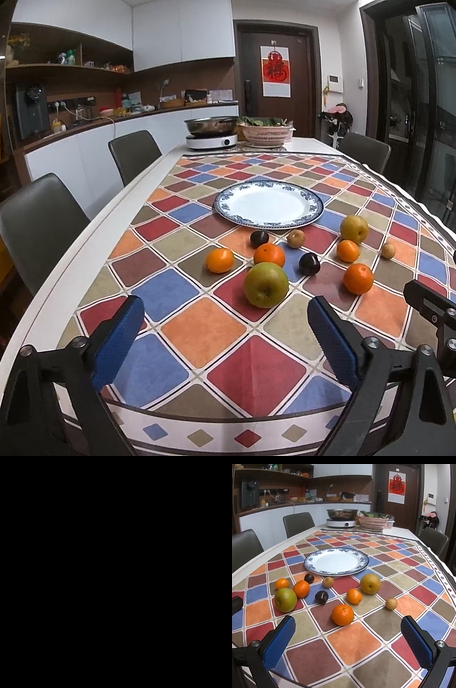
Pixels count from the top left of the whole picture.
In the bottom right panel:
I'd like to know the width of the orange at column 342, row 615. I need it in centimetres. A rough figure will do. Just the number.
4
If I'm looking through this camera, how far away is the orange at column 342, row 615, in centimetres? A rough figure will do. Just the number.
21
